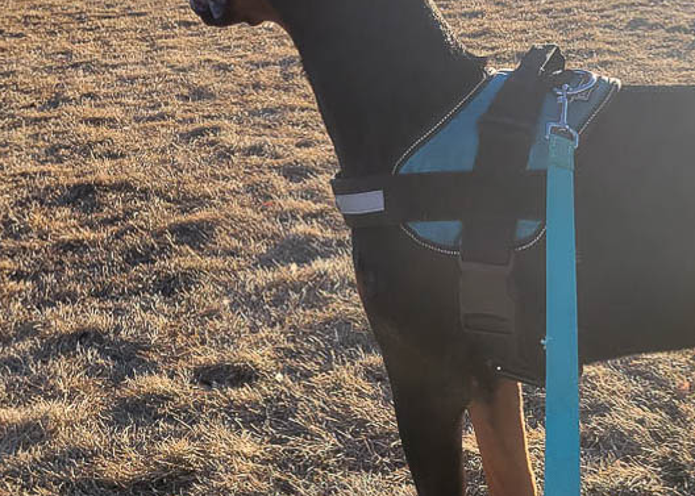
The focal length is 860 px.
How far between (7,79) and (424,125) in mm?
8460

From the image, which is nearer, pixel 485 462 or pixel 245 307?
pixel 485 462

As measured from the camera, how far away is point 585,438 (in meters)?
3.40

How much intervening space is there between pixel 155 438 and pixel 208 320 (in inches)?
38.7

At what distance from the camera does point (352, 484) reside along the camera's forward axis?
3.32m

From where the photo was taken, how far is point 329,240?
536 cm

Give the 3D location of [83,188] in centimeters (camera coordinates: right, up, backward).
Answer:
(-183, 42, -653)

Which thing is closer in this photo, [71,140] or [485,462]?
[485,462]

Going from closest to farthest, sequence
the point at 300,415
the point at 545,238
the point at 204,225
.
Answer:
the point at 545,238 → the point at 300,415 → the point at 204,225

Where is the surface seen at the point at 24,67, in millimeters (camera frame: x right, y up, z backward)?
(-3485, 1982, -10276)

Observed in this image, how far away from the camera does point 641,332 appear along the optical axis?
216 cm

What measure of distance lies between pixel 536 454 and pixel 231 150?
171 inches

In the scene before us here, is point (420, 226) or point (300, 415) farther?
point (300, 415)

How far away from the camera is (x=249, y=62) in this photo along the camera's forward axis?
9.66m

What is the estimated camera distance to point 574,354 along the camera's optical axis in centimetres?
154

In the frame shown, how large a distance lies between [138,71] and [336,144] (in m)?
7.60

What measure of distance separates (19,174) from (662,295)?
5.87 meters

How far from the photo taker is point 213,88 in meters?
8.81

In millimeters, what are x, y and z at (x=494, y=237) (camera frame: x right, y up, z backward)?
(367, 26, -2114)

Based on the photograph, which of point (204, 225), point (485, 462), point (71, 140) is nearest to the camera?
point (485, 462)

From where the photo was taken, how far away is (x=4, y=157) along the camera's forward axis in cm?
738

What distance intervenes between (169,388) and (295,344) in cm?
62

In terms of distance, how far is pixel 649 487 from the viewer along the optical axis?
3.06m
